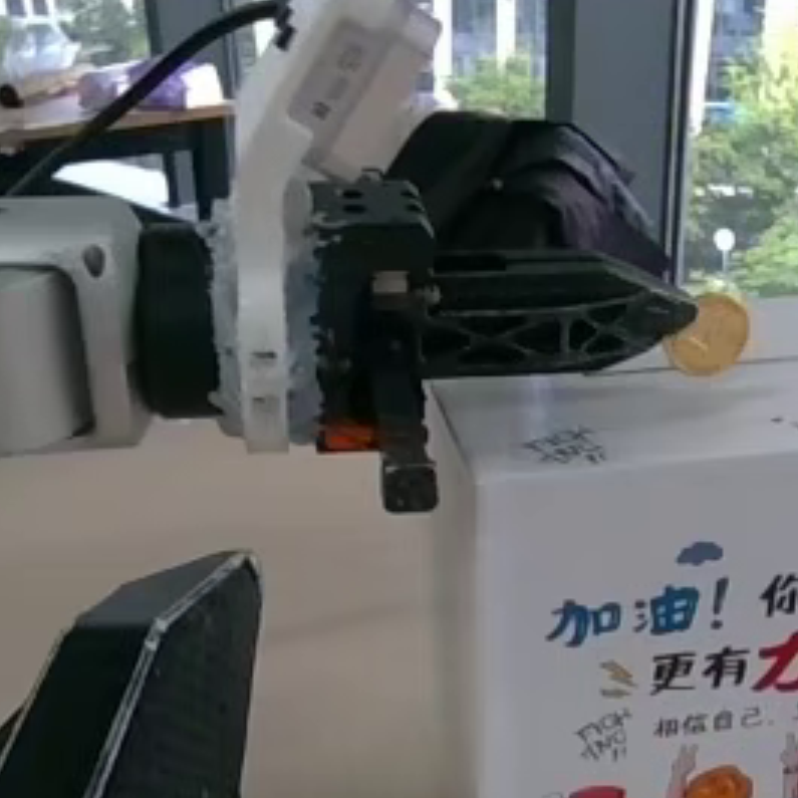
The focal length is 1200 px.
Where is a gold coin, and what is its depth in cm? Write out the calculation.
Location: (709, 347)
Endpoints: (686, 372), (737, 302)
Size in pixels = √((737 − 686)² + (372 − 302)²) = 87 px
Actual size ≈ 2.3 cm
Distance from the camera = focal length × actual size ÷ size in pixels = 1200 × 2.3 ÷ 87 = 31.7 cm
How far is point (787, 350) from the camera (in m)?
0.321
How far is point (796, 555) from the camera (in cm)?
27.7
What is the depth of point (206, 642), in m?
0.087
